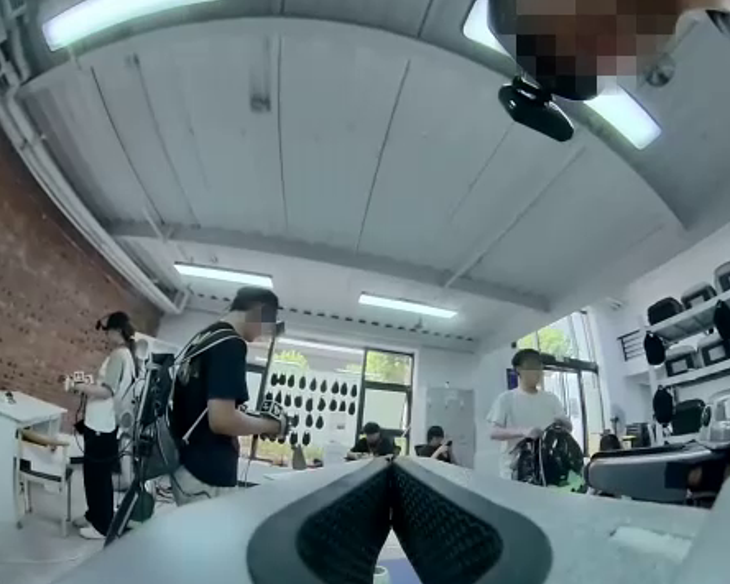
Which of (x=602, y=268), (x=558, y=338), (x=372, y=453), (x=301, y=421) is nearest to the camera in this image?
(x=602, y=268)

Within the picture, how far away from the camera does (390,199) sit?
2164 mm

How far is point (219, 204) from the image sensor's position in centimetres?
238.6

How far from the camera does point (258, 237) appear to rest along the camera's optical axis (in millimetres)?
2741

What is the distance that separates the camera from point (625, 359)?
491.0 cm

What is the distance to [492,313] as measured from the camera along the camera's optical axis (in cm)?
367.3

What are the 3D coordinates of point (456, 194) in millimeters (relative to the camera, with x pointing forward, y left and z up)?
(1999, -752, 845)

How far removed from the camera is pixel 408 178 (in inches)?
76.76

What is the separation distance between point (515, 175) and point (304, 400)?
4.358 metres

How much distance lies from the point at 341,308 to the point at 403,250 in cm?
182.0

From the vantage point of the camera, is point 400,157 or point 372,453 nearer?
point 400,157

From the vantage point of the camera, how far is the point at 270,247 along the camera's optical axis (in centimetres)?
270.6

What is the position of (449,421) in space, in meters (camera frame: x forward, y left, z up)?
(3.565, -1.379, -2.127)

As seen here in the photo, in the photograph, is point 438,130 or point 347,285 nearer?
point 438,130

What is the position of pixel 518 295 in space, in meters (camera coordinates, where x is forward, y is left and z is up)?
(3.022, -2.083, 0.008)

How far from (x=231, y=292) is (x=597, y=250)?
522.2 centimetres

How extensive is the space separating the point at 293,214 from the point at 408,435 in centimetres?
403.4

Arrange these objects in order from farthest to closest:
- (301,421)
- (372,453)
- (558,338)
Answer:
(558,338) → (301,421) → (372,453)

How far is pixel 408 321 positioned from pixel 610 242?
10.607ft

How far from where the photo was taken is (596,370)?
4962 mm

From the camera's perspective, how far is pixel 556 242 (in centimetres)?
218.2

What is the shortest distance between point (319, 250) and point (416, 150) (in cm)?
147.8

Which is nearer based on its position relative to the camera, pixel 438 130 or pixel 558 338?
pixel 438 130
